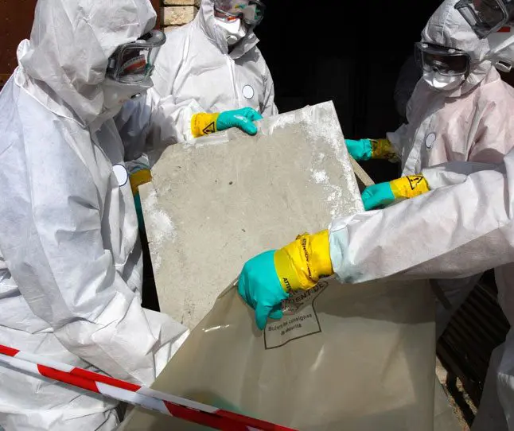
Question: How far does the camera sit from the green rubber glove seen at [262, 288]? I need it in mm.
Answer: Roughly 1193 mm.

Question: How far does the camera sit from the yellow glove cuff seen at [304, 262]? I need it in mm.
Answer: Roughly 1191 mm.

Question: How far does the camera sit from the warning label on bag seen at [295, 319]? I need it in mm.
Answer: Roughly 1250 mm.

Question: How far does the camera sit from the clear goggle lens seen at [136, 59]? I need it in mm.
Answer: Roughly 1307 mm.

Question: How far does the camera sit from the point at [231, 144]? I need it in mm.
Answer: Roughly 1511 mm.

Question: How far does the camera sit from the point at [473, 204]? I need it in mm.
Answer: Roughly 1105 mm.

